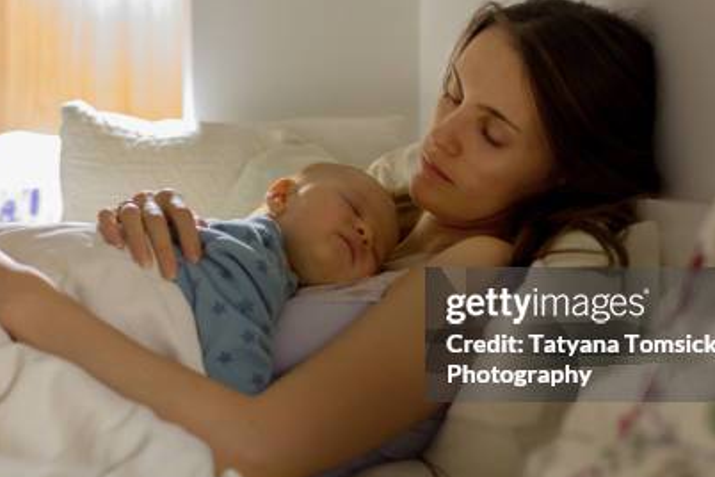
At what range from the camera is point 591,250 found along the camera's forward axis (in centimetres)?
150

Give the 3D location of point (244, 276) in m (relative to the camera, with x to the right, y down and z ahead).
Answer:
(-0.12, 0.04, 1.48)

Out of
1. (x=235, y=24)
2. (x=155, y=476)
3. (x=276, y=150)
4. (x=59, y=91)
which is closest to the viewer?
(x=155, y=476)

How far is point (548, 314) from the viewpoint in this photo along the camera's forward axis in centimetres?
145

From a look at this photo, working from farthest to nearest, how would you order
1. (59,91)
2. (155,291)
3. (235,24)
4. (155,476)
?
(59,91)
(235,24)
(155,291)
(155,476)

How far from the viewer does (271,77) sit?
3.14m

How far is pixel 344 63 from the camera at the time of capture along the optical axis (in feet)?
10.4

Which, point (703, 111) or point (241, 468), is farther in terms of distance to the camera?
point (703, 111)

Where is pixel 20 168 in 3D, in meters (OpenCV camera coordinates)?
(-0.84, -0.18, 3.48)

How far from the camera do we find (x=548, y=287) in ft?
4.76

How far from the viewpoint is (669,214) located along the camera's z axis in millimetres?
1597

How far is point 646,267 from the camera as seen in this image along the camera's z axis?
1.55 m

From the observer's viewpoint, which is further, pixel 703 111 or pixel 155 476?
pixel 703 111

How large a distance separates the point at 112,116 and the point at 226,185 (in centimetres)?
32

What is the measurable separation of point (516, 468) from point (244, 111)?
1836mm

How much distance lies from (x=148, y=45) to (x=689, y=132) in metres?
2.24

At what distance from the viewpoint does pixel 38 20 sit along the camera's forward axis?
12.1 ft

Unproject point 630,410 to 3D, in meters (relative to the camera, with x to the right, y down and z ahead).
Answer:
(0.20, 0.12, 1.03)

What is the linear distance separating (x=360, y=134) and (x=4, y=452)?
167 cm

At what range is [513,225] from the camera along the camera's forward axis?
1.71 metres

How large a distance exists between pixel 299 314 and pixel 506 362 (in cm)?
24

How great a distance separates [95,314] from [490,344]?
40 centimetres

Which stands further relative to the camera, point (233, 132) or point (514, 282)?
point (233, 132)
